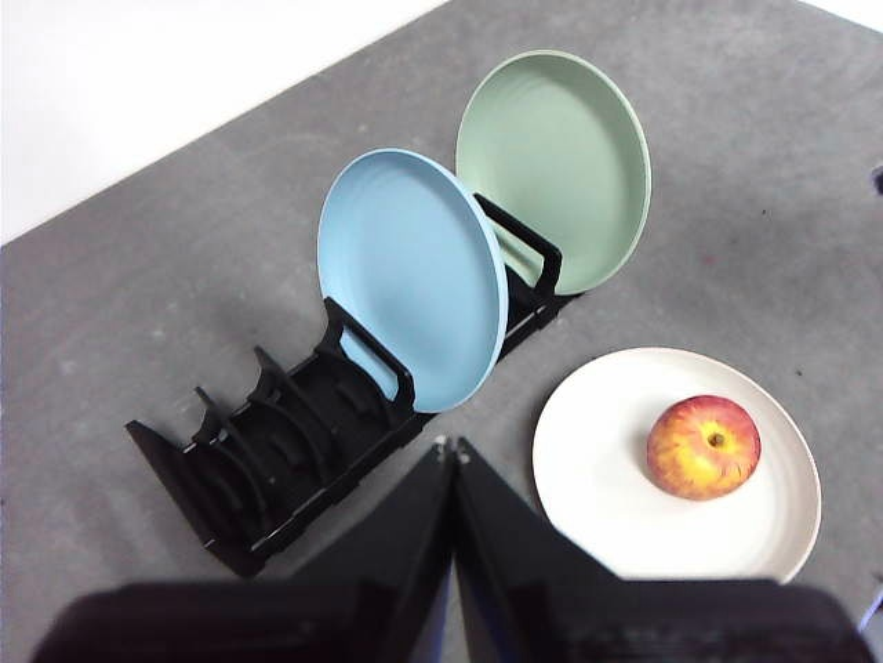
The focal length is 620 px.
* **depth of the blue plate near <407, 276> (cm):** 49.9
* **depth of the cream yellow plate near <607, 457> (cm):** 49.4
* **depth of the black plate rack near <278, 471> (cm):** 48.6
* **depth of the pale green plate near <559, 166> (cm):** 53.4
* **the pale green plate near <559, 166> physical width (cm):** 18.9
